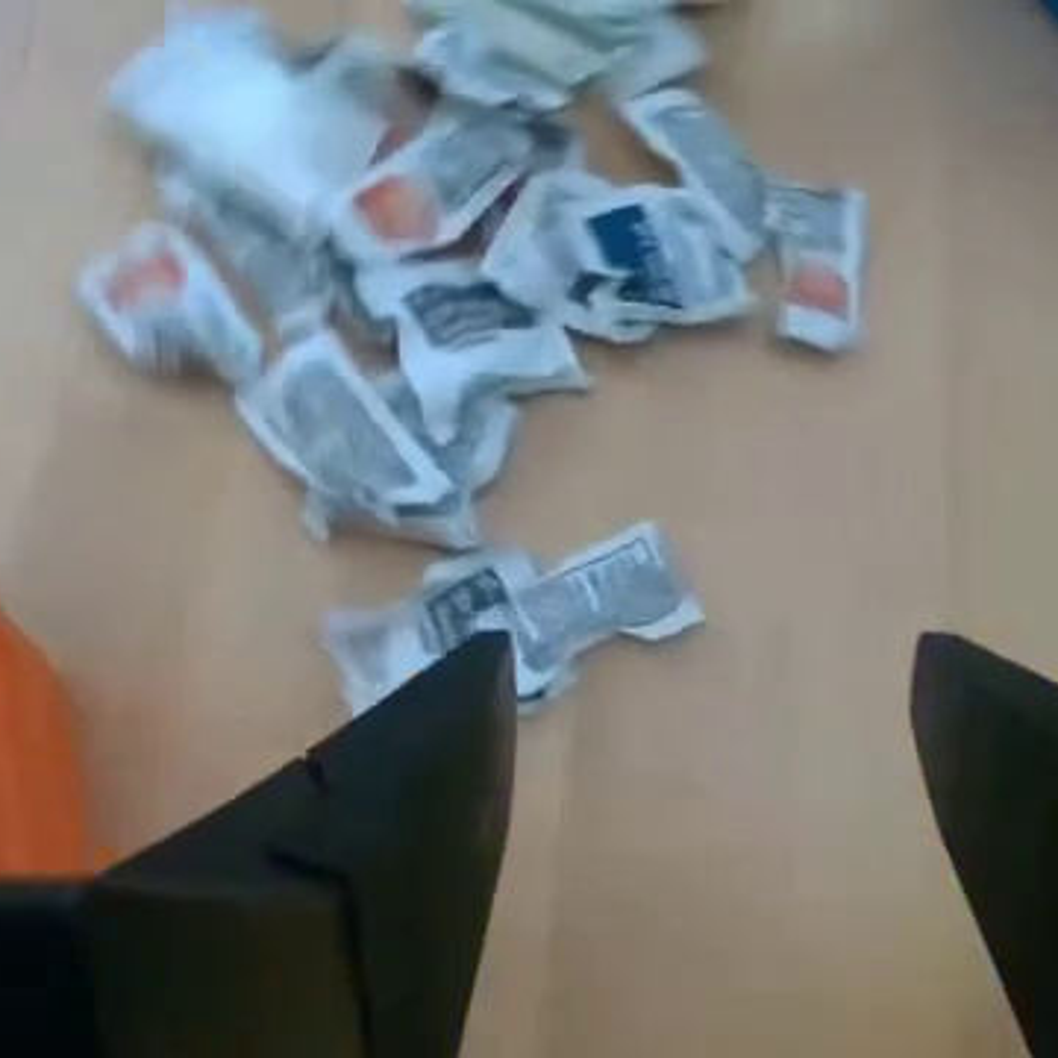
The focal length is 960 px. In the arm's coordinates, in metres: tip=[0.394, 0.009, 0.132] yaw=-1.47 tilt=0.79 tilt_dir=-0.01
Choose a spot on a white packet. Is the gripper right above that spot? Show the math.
White packet: pixel (151, 289)
Where the gripper would land: (599, 831)
Gap right in the image: about -0.120 m
Gap up in the image: about 0.132 m
Image right, in the arm's axes = (cos(yaw), sin(yaw)) = (cos(-1.47), sin(-1.47)) = (0.101, -0.995)
Image up, in the arm's axes = (-sin(yaw), cos(yaw)) = (0.995, 0.101)
Move = gap right * image right + gap up * image up = -0.120 * (0.101, -0.995) + 0.132 * (0.995, 0.101) = (0.119, 0.133) m
Goal = tip + move = (0.394, 0.009) + (0.119, 0.133) = (0.513, 0.142) m
Distance to move = sqrt(0.119^2 + 0.133^2) = 0.178 m
Lined up (within 0.02 m)? 0.178 >= 0.02, so no
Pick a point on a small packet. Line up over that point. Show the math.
Small packet: pixel (818, 216)
Where the gripper would land: (599, 831)
Gap right in the image: about 0.060 m
Gap up in the image: about 0.170 m
Image right, in the arm's axes = (cos(yaw), sin(yaw)) = (cos(-1.47), sin(-1.47)) = (0.101, -0.995)
Image up, in the arm's axes = (-sin(yaw), cos(yaw)) = (0.995, 0.101)
Move = gap right * image right + gap up * image up = 0.060 * (0.101, -0.995) + 0.170 * (0.995, 0.101) = (0.175, -0.043) m
Goal = tip + move = (0.394, 0.009) + (0.175, -0.043) = (0.569, -0.034) m
Distance to move = sqrt(0.175^2 + (-0.043)^2) = 0.180 m
Lined up before the move (within 0.02 m)? 0.180 >= 0.02, so no
